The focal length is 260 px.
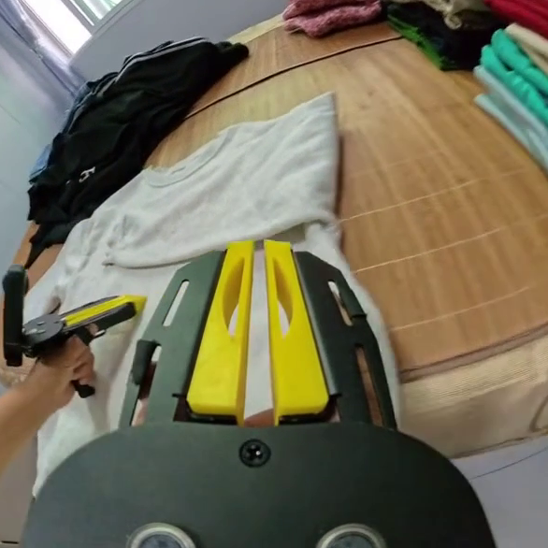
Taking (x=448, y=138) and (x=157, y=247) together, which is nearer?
(x=448, y=138)

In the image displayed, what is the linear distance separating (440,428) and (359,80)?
581mm

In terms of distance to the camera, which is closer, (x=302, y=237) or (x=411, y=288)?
(x=411, y=288)

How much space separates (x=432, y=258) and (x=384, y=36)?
0.67m

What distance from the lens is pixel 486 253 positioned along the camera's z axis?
21.0 centimetres

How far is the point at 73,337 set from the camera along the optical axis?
0.913 ft

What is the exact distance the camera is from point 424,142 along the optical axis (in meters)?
0.30

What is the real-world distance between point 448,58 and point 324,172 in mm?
399

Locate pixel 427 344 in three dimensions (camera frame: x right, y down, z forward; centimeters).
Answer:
(13.7, 6.4, 20.6)

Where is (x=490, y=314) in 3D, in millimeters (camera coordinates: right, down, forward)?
(196, 40, 188)

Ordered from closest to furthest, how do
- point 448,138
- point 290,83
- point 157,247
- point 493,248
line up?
point 493,248 → point 448,138 → point 157,247 → point 290,83

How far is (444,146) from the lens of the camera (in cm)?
28.4

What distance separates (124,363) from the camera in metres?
0.34

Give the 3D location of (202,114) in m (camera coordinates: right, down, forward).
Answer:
(-0.206, -0.461, 0.650)

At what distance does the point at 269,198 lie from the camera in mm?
349

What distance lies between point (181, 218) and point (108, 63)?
8.218 ft

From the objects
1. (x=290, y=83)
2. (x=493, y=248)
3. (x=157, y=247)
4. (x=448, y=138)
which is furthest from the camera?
(x=290, y=83)

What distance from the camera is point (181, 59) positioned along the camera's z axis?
66.2cm

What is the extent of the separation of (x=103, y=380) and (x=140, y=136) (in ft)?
2.25

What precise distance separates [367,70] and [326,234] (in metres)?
0.45

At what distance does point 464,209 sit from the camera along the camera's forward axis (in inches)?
9.43

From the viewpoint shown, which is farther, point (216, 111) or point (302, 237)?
point (216, 111)

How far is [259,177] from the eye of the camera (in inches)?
15.00
